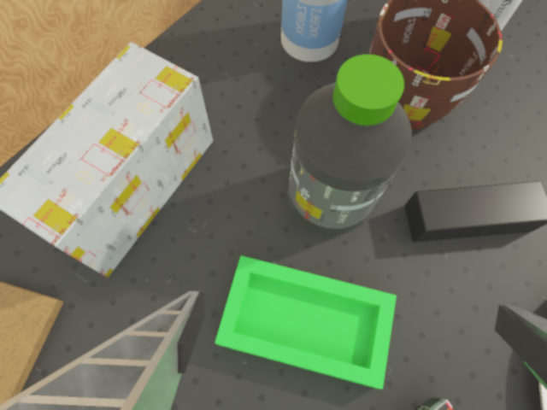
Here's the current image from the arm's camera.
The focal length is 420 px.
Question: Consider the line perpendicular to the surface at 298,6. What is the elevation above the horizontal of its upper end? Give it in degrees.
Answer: Roughly 0°.

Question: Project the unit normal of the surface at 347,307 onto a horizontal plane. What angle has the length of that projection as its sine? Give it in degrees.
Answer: Roughly 0°.

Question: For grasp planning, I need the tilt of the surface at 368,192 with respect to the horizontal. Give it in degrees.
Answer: Roughly 90°.

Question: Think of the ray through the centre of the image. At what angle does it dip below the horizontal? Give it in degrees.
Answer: Roughly 68°.

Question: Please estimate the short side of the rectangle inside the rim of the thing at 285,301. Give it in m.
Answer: Roughly 0.038 m.

